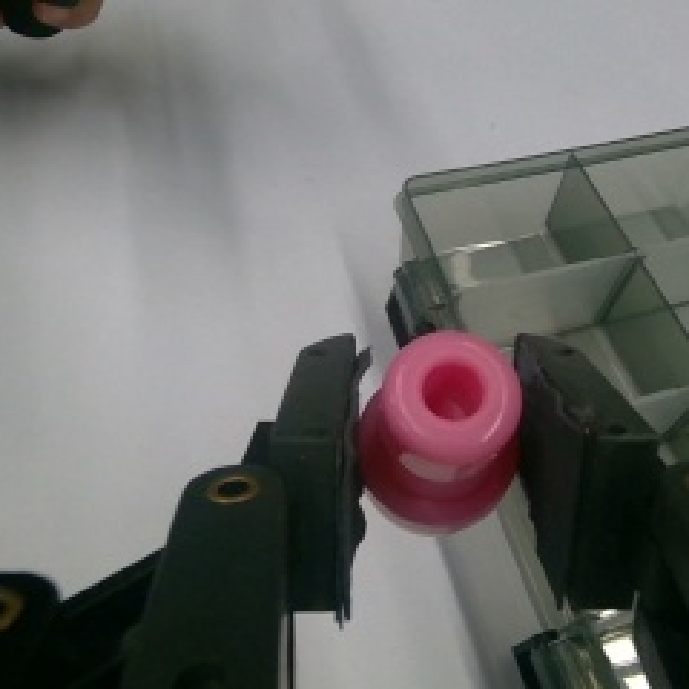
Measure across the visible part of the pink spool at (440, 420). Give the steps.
Physical span ≈ 2.9 cm
Endpoints: (440, 334), (440, 532)
Span in the image = 532 - 334 = 198 px
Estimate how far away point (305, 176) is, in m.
0.27
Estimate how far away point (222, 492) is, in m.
0.07
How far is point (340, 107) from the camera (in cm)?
29.2
